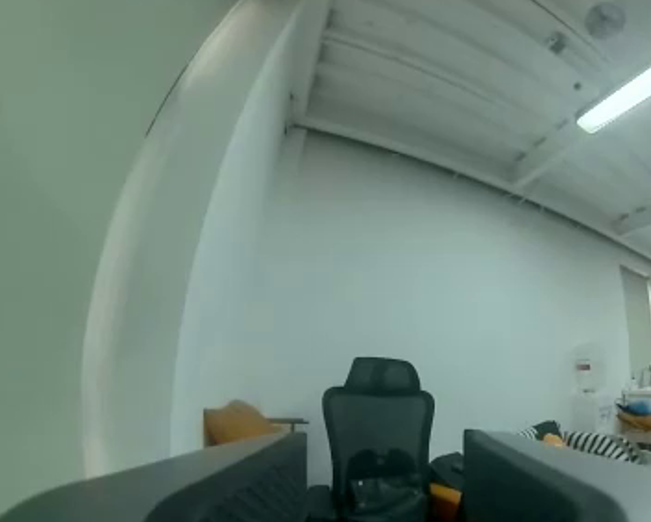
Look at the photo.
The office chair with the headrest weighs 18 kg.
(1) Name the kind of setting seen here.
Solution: An indoor room
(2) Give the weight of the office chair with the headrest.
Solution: The office chair weighs 18 kg.
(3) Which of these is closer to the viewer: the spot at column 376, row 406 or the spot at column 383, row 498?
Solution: The spot at column 383, row 498
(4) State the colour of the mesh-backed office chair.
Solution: The office chair is black.
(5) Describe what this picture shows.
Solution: A wide-angle view of a room with pale walls, a black office chair with a headrest, an orange-brown cushion to its left, striped fabric to its right and a bright light on the ceiling.
